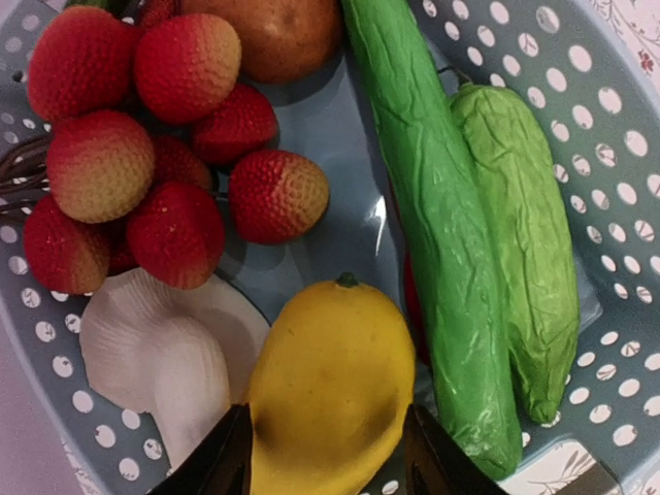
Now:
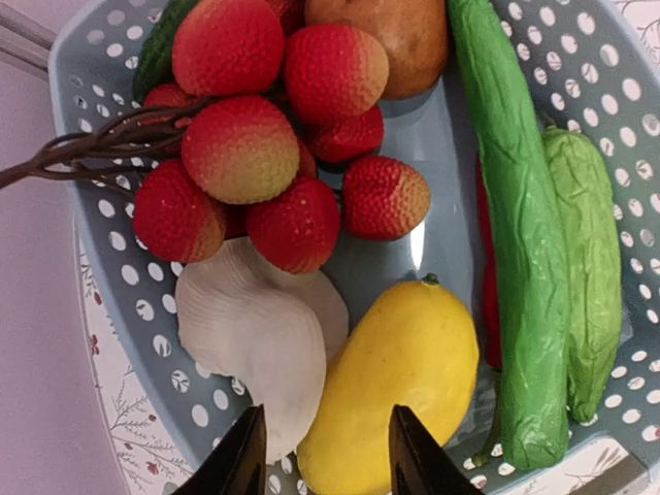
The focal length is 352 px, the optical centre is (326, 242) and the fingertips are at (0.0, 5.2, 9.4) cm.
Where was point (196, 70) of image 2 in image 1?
[41, 97]
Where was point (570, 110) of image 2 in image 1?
[489, 63]
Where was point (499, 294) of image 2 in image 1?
[416, 285]
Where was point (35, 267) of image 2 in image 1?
out of view
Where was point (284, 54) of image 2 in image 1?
[130, 59]
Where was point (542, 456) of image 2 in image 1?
[489, 468]
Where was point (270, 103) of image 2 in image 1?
[120, 112]
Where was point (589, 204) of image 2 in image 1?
[516, 166]
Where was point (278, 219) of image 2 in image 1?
[143, 232]
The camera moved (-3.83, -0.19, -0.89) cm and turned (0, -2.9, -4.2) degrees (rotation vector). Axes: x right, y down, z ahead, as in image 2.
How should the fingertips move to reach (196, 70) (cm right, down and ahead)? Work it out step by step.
Same point in image 1: (41, 97)
Lens distortion: too large to triangulate
Depth: about 9.4 cm
Right of the camera: about -4.0 cm
Down from the camera: about -5.3 cm
From the fingertips = (right, down, depth) - fingertips = (-4.0, -5.3, 9.4) - (0.0, 5.2, 9.4) = (-4.0, -10.5, 0.0) cm
Between the fingers? no
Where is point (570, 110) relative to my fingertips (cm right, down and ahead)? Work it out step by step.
Same point in image 1: (489, 63)
Lens distortion: too large to triangulate
Depth: about 12.8 cm
Right of the camera: about 11.3 cm
Down from the camera: about -6.1 cm
From the fingertips = (right, down, depth) - fingertips = (11.3, -6.1, 12.8) - (0.0, 5.2, 9.4) = (11.3, -11.3, 3.4) cm
Between the fingers? no
